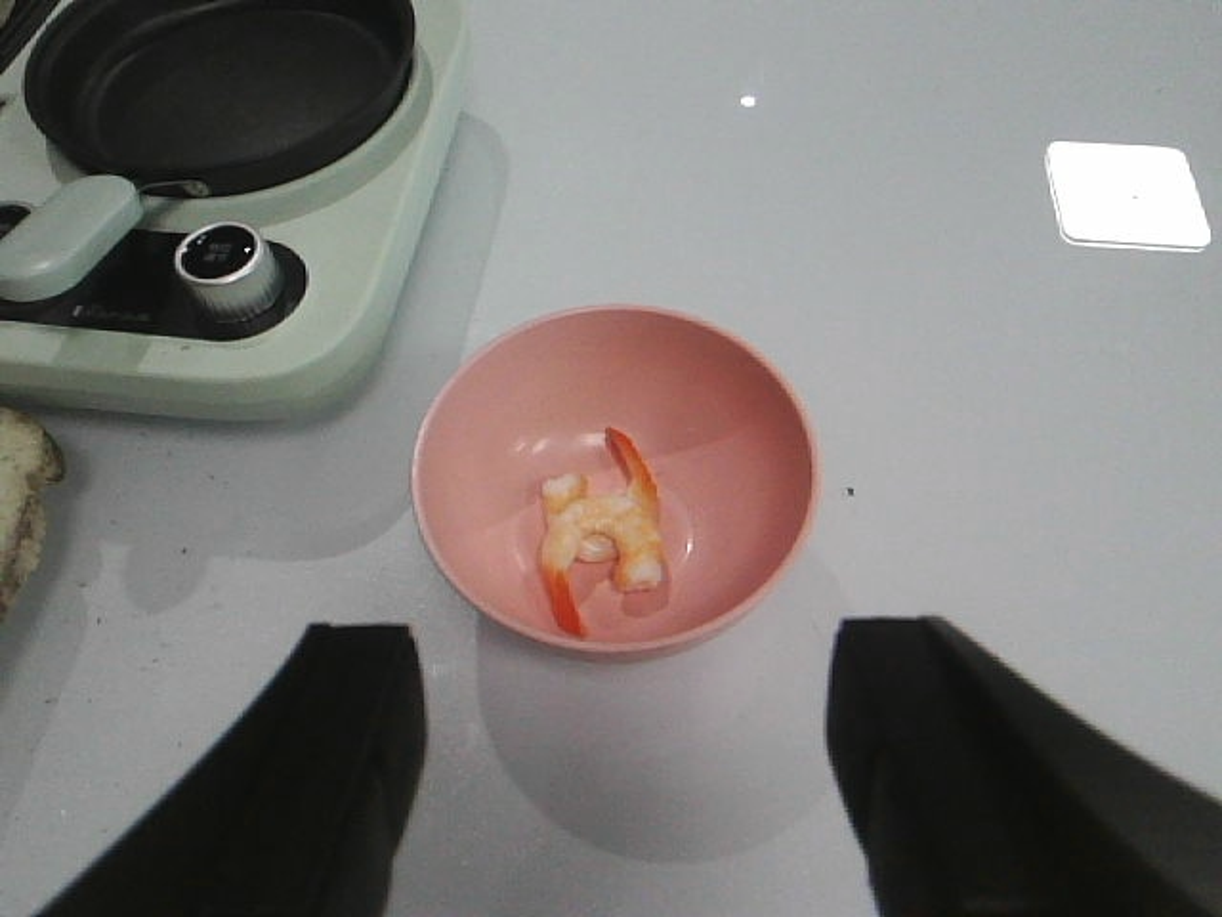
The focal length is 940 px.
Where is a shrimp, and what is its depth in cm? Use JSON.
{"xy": [592, 526], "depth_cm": 34.3}
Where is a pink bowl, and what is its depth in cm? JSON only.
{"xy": [718, 428], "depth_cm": 35.7}
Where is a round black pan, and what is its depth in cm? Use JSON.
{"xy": [235, 96], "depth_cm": 42.7}
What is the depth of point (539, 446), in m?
0.363
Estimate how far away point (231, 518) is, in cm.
37.1
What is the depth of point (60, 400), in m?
0.364
